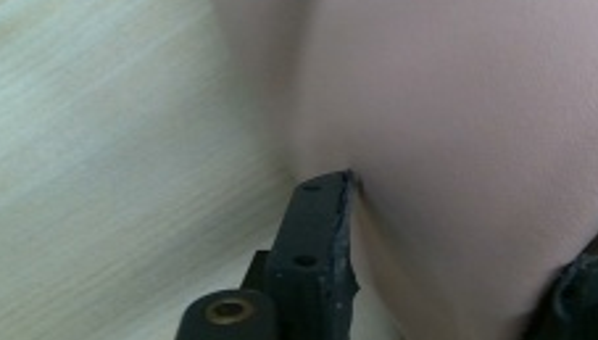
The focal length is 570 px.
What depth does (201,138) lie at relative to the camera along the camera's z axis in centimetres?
14.9

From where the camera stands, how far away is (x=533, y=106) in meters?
0.074

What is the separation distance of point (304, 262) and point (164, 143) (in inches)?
3.23

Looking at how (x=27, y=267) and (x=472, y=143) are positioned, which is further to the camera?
(x=27, y=267)

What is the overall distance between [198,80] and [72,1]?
39 millimetres

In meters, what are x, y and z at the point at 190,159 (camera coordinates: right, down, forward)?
(-0.026, -0.002, 0.149)

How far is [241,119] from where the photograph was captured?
0.148 m

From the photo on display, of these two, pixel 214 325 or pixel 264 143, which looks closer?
pixel 214 325

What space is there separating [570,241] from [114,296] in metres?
0.112

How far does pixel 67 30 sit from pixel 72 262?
2.32 inches

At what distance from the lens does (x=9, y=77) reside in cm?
15.6

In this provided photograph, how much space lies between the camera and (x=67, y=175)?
0.152m

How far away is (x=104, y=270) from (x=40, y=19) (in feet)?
0.217

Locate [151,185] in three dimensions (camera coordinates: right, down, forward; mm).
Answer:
(-36, 4, 149)

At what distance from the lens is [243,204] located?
0.146 metres

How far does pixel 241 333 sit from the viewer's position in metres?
0.069

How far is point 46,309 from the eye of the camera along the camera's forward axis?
14.8 centimetres

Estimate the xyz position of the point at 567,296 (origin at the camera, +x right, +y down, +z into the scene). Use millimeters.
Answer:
(37, 17, 74)

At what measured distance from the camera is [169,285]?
0.477ft

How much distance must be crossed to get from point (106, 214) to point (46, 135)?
0.083ft

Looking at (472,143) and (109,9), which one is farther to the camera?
(109,9)
